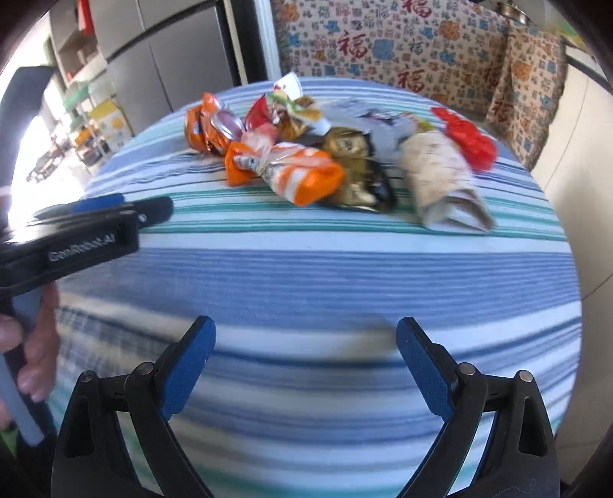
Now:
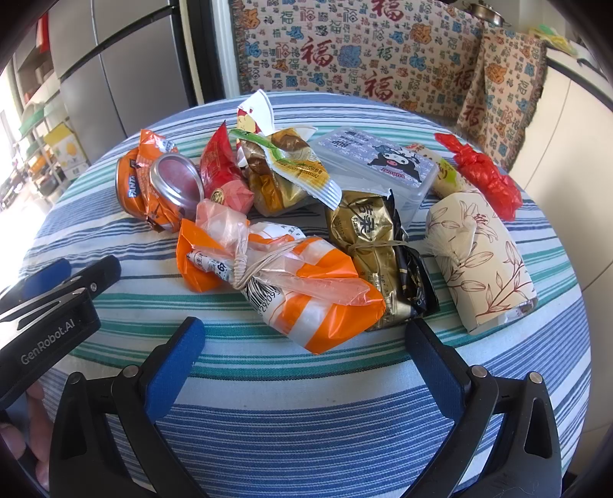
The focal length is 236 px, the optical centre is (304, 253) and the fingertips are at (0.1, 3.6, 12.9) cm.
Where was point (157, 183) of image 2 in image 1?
[216, 124]
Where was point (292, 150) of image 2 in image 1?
[306, 106]
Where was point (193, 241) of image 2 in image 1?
[237, 149]
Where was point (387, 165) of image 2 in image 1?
[372, 118]
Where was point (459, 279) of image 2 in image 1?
[412, 182]
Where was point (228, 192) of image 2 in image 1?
[263, 129]
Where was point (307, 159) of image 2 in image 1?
[312, 109]
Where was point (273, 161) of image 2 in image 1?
[291, 110]
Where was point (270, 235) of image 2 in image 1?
[284, 146]
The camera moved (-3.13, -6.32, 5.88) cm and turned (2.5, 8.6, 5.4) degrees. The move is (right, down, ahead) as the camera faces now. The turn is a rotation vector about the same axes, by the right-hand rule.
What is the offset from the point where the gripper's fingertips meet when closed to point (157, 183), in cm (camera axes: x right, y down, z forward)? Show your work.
Same point in image 1: (216, 124)
Lens distortion: too large to triangulate
Depth by eye ~ 12.5 cm
Right of the camera ~ -9.4 cm
Down from the camera ~ -4.5 cm
Offset = (right, down, depth) - fingertips = (-9.4, -4.5, 12.5) - (0.1, 3.6, 12.9) = (-9.5, -8.1, -0.4) cm
Between the fingers? no
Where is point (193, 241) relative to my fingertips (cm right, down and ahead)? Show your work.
Same point in image 1: (237, 149)
Lens distortion: too large to triangulate
Depth by eye ~ 12.0 cm
Right of the camera ~ -6.1 cm
Down from the camera ~ -0.7 cm
Offset = (right, down, depth) - fingertips = (-6.1, -0.7, 12.0) - (0.1, 3.6, 12.9) = (-6.2, -4.3, -0.9) cm
Between the fingers? no
